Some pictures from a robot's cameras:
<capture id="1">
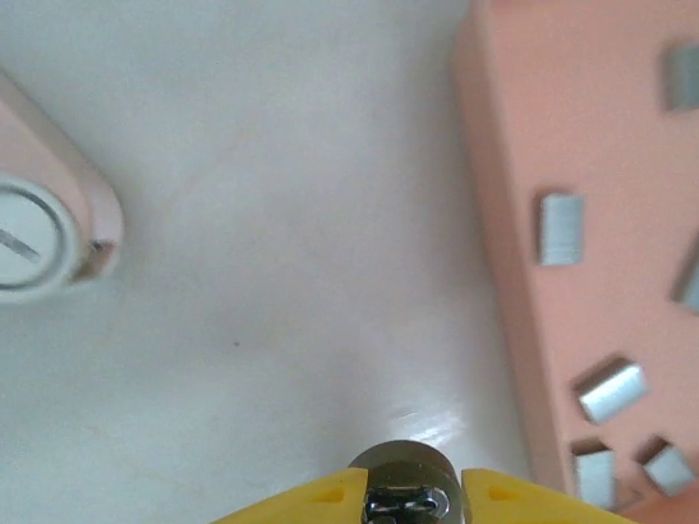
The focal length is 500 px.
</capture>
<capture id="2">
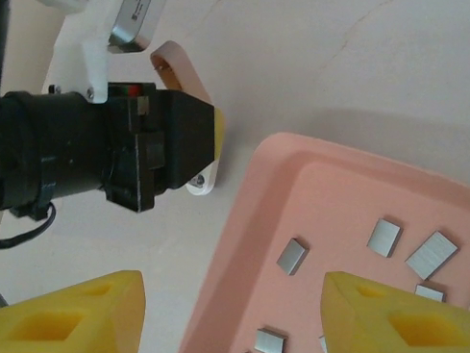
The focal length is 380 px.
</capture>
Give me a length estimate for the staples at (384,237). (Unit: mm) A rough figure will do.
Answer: approx. 18 millimeters
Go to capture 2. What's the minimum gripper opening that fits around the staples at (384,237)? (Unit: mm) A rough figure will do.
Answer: approx. 13 millimeters
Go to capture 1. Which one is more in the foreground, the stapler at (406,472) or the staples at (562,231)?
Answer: the stapler
